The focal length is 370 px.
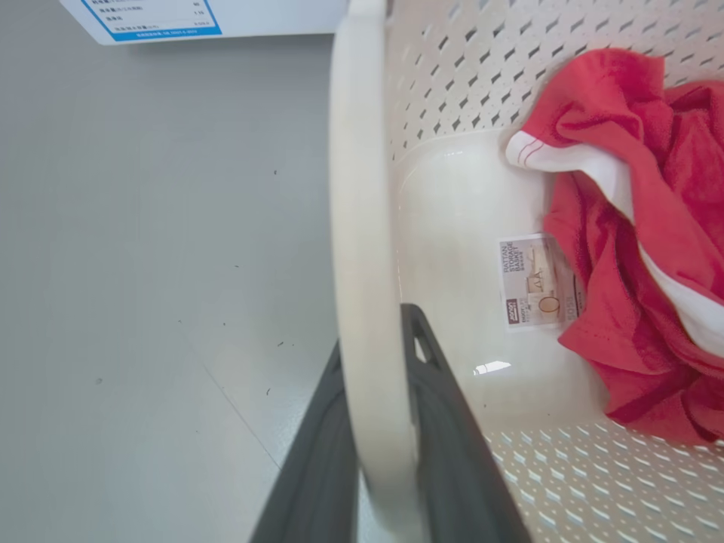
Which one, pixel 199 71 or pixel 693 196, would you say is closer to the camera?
pixel 693 196

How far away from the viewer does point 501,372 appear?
222 millimetres

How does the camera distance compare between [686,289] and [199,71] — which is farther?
[199,71]

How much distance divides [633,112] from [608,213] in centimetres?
5.9

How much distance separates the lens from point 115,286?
0.745 feet

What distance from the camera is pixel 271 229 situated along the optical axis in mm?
229

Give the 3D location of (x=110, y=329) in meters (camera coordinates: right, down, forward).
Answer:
(-0.148, 0.034, 0.227)

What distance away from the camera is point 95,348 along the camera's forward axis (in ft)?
0.741

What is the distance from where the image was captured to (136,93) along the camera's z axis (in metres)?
0.229

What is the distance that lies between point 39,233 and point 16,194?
2.8cm

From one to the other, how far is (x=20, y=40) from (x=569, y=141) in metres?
0.336

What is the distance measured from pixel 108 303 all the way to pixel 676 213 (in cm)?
30.3

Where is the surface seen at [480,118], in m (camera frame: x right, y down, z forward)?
(0.069, -0.090, 0.206)

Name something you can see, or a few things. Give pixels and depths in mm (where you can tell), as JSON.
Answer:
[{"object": "white paper sticker", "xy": [535, 281], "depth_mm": 224}, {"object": "blue-bordered label", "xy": [145, 19]}]

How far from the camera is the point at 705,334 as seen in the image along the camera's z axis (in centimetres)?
15.4

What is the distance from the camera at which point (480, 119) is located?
8.18 inches

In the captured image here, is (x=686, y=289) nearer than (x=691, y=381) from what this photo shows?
Yes

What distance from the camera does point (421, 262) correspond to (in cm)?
22.5
